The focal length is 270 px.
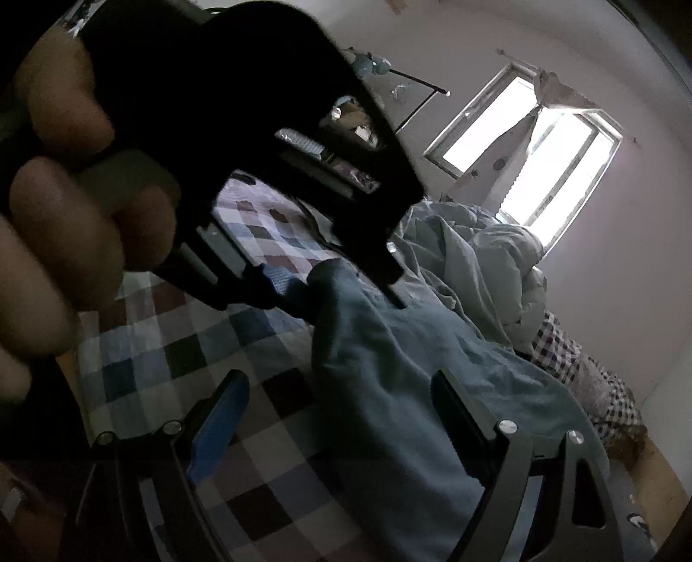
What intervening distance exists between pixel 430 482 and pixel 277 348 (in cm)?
11.3

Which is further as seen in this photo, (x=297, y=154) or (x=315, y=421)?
(x=315, y=421)

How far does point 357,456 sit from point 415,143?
1.827m

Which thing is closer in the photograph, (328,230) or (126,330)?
(126,330)

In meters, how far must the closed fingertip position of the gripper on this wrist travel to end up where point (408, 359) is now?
0.045

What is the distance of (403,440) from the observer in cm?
11.5

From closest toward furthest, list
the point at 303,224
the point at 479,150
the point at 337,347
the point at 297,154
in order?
the point at 297,154 < the point at 337,347 < the point at 303,224 < the point at 479,150

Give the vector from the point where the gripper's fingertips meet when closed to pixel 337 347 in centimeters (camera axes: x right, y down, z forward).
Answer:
(-0.3, -1.1, 0.9)

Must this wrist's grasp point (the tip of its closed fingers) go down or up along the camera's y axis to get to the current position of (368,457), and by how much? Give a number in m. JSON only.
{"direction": "down", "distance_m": 0.037}

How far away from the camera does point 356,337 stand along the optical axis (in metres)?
0.149

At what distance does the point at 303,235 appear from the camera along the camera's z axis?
11.85 inches

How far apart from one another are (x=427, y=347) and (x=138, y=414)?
196mm

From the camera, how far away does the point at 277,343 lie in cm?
15.6

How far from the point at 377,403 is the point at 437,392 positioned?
3.5cm

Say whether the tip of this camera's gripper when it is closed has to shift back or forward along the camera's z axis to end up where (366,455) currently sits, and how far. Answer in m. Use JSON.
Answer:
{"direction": "back", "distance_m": 0.021}

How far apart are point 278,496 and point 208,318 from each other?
108mm

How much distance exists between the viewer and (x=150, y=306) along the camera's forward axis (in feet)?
0.446

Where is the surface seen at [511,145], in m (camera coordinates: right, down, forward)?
(0.970, -0.878, 1.092)

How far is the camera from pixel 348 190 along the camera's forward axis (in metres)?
0.096

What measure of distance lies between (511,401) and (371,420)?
0.197 metres

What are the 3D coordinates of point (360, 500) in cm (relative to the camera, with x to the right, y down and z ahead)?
(1.0, 9.8, 10.2)

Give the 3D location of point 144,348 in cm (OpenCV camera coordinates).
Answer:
(-11.2, 2.8, 11.9)

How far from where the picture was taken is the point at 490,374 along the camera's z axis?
0.233 metres

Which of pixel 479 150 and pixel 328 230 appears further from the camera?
pixel 479 150

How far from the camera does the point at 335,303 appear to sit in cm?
14.8

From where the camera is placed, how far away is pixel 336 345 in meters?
0.137

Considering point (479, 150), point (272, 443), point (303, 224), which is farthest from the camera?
point (479, 150)
